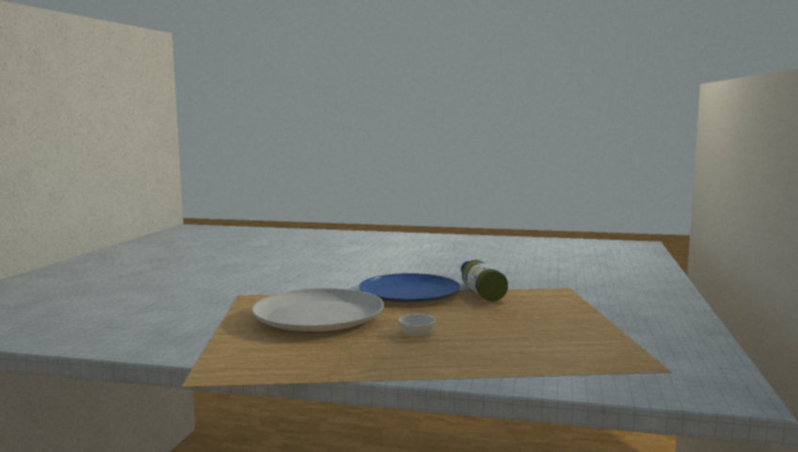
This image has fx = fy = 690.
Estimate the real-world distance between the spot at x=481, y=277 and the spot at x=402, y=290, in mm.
151 mm.

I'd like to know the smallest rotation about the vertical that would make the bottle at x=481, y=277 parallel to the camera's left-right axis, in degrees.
77 deg.

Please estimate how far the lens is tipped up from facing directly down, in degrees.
80 deg.

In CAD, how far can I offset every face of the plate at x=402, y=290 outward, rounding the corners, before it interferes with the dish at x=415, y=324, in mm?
105 mm.

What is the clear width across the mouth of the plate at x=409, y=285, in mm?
174 mm.

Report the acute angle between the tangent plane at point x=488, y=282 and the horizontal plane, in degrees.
90 deg.

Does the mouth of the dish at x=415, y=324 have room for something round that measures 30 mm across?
Yes.

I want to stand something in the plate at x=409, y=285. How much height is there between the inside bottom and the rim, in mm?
10 mm.

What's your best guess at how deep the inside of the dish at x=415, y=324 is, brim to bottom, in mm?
15 mm.

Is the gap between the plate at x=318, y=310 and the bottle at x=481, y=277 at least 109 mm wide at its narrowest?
Yes.

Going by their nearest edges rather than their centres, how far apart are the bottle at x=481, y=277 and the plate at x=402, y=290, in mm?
10 mm.

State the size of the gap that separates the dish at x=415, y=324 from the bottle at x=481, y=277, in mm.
162 mm.

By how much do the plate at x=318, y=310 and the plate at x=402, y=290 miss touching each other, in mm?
17 mm.

